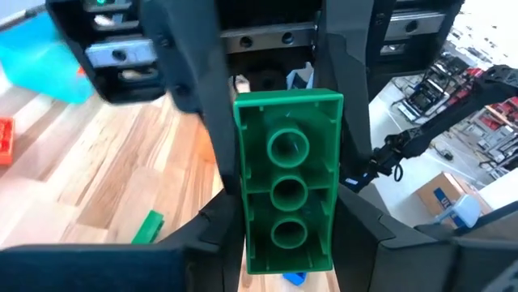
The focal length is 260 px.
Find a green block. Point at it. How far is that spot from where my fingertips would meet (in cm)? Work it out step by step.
Where the fingertips would meet: pixel (285, 194), depth ≈ 11.0 cm
Green block: pixel (288, 120), depth ≈ 8.3 cm
Forward = object depth − fingertip depth = 8.3 − 11.0 = -2.7 cm
Right of the fingertips ≈ -0.1 cm
Down from the fingertips ≈ -2.8 cm
Total distance = √(forward² + right² + down²) = √((-2.7)² + (-0.1)² + (-2.8)²) = 3.9 cm
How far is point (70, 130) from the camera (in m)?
0.409
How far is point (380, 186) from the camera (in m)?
2.801
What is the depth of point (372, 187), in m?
2.747
